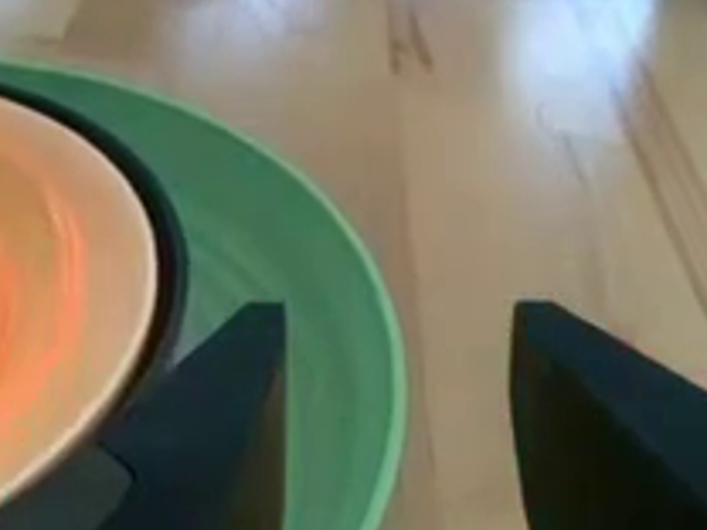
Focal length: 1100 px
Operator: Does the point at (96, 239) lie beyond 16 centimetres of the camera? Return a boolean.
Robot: True
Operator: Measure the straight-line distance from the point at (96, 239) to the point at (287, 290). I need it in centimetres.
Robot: ~5.6 centimetres
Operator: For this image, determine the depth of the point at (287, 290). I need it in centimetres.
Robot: ~29.7 centimetres
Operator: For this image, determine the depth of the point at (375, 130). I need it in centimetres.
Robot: ~43.1 centimetres
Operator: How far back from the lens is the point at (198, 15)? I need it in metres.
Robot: ~0.492 metres
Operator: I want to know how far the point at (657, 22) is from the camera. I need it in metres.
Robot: ~0.554 metres
